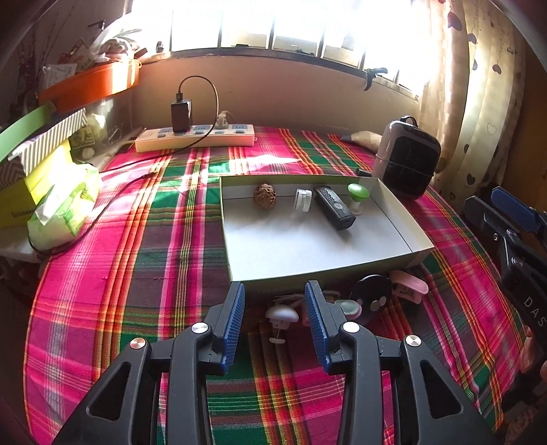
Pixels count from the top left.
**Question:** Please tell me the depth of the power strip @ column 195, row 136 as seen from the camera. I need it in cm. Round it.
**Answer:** 37cm from the camera.

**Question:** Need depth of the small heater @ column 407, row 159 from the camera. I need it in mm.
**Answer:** It's about 290mm away.

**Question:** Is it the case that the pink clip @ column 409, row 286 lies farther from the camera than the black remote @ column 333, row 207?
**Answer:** No

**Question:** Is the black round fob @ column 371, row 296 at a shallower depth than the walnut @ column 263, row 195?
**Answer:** Yes

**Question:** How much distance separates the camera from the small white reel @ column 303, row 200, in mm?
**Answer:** About 251mm from the camera.

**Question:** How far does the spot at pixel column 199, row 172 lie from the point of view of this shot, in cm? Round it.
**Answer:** The camera is 31cm from the spot at pixel column 199, row 172.

